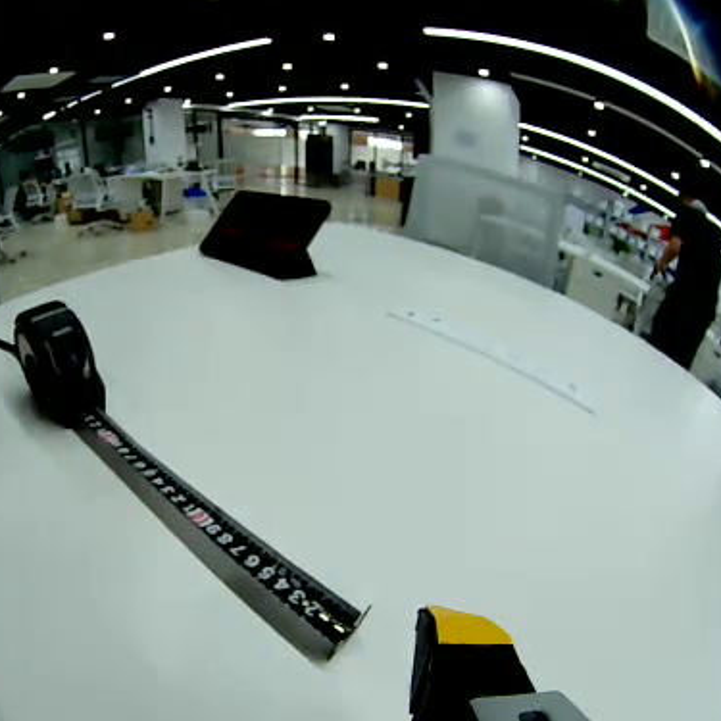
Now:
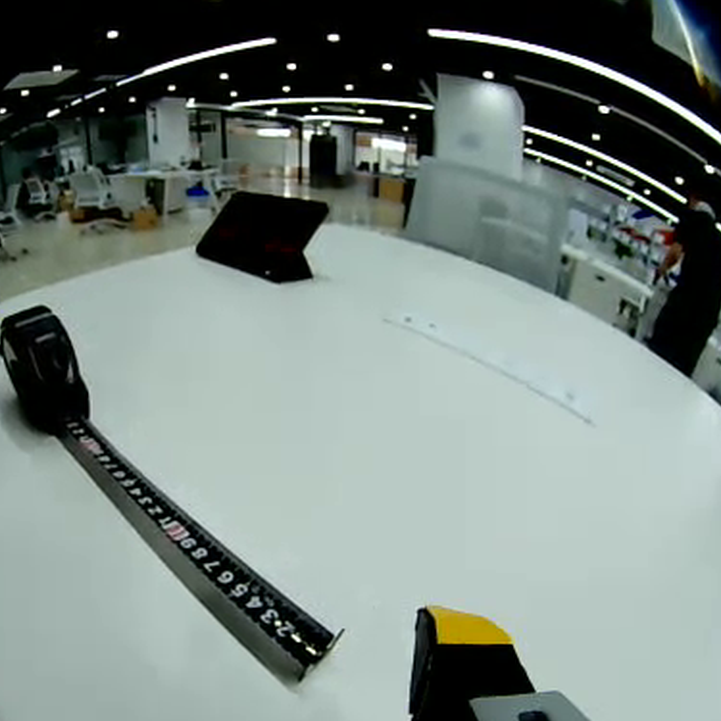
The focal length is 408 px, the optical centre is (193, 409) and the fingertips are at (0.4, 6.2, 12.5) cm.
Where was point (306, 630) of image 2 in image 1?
[333, 609]
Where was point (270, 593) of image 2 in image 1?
[296, 574]
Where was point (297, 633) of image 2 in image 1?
[324, 612]
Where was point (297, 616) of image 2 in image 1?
[323, 595]
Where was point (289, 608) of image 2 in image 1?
[315, 588]
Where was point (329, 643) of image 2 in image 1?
[356, 620]
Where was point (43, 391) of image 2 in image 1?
[57, 386]
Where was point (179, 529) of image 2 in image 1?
[203, 516]
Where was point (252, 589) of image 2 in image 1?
[279, 571]
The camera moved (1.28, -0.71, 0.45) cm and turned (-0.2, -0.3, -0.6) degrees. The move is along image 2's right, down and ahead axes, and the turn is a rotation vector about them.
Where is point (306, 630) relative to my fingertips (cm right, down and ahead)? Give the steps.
Match in image 1: (333, 609)
Lens distortion: too large to triangulate
Estimated depth: about 15.9 cm
Right of the camera: about 5.0 cm
Down from the camera: about 9.9 cm
Offset = (right, down, depth) - fingertips = (5.0, 9.9, 15.9) - (0.4, 6.2, 12.5) = (4.6, 3.7, 3.4) cm
Would the fingertips close on that exact spot? no
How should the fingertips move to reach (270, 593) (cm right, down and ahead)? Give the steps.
Match in image 1: (296, 574)
Lens distortion: significant, but it mostly cancels in the depth
Without the rotation = (296, 574) rotated by (0.2, 0.3, 0.6) degrees = (296, 574)
Shift in x = 296 - 270 = 26 px
Pixels from centre = 296 - 193 = 103 px
Depth = (focal length * move right - pixels from centre * move ahead) / shift = (408 * 1.28 - 103 * 0.45) / 26 = (522.24 - 46.35) / 26 = 475.89 / 26 = 18.3 cm
Right of the camera: about 3.7 cm
Down from the camera: about 9.0 cm
Offset = (right, down, depth) - fingertips = (3.7, 9.0, 18.3) - (0.4, 6.2, 12.5) = (3.3, 2.8, 5.8) cm
Would the fingertips close on that exact spot? no
